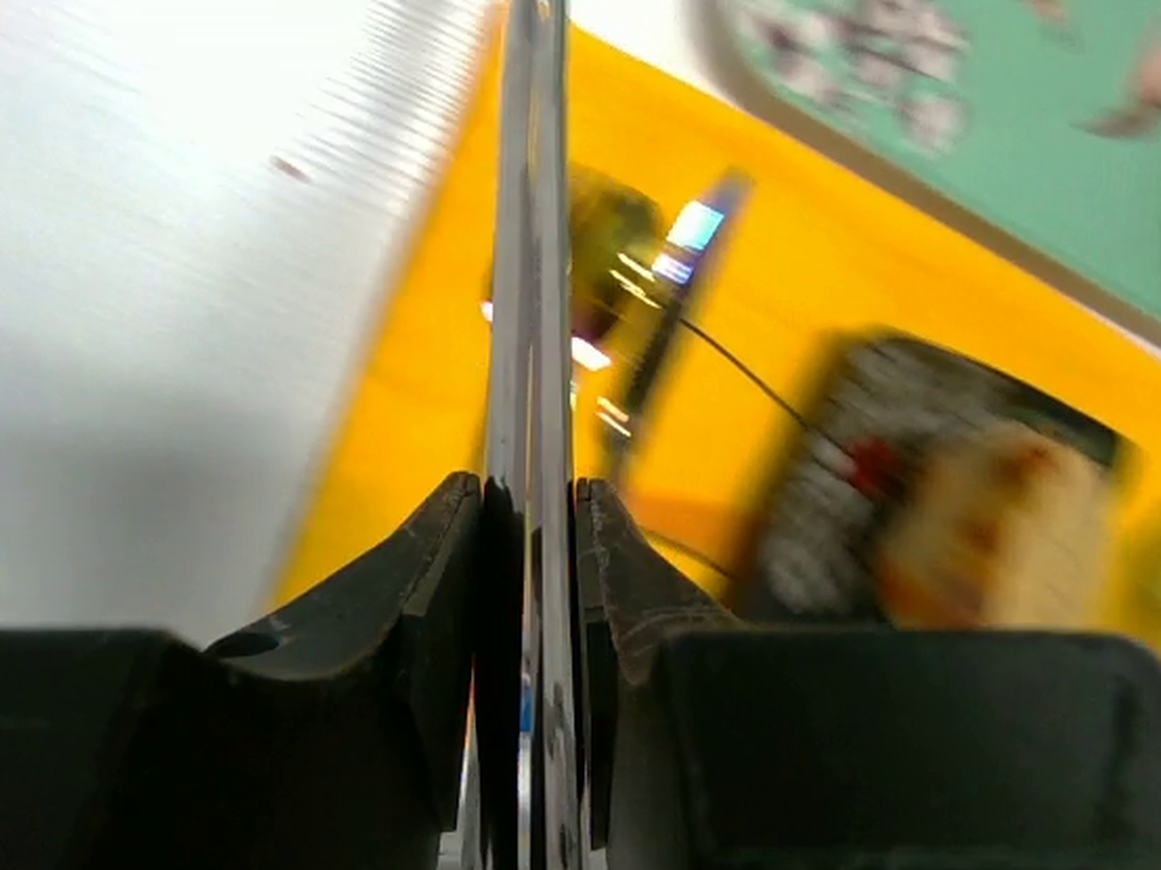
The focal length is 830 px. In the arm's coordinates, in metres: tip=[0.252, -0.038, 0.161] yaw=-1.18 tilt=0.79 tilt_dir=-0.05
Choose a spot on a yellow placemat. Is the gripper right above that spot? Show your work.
Yellow placemat: at (824, 258)
Where the gripper would land: (379, 382)
Error right in the picture ≈ 0.178 m
Error up in the picture ≈ 0.041 m
Picture right, in the arm's axes = (cos(yaw), sin(yaw)) = (cos(-1.18), sin(-1.18)) = (0.381, -0.925)
Picture up, in the arm's axes = (-sin(yaw), cos(yaw)) = (0.925, 0.381)
Move = error right × picture right + error up × picture up = 0.178 × (0.381, -0.925) + 0.041 × (0.925, 0.381) = (0.106, -0.149) m
New position = tip + move = (0.252, -0.038) + (0.106, -0.149) = (0.358, -0.187) m
Distance to move = √(0.106² + (-0.149)²) = 0.183 m
Lined up (within 0.02 m)? 0.183 ≥ 0.02, so no
